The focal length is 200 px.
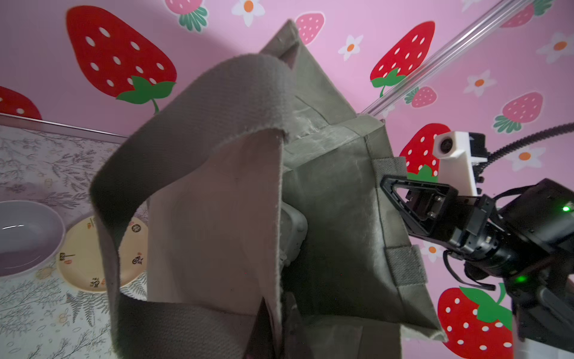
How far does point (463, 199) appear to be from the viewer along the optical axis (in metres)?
0.223

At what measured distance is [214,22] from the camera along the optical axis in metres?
0.375

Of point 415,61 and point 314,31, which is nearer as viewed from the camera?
point 314,31

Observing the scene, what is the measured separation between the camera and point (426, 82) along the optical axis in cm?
62.7

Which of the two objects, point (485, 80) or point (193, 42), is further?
point (485, 80)

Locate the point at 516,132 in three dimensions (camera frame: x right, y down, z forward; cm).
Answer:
(57.6, -12.5, 48.9)

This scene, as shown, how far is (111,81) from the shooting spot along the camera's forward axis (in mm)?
412

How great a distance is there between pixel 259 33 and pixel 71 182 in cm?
49.4

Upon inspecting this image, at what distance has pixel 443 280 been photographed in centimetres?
58.2

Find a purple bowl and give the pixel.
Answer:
(27, 236)

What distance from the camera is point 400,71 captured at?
62.1cm

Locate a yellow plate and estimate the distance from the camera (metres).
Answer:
(93, 254), 0.397 metres

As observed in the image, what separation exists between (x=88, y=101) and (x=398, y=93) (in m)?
0.855

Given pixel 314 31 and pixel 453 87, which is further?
pixel 453 87

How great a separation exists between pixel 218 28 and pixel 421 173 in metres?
0.666

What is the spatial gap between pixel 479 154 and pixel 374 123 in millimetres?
122

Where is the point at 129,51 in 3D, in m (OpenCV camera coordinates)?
(-0.281, -0.237, 0.375)

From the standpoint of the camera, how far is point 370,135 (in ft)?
0.828

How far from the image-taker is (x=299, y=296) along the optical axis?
0.961 feet
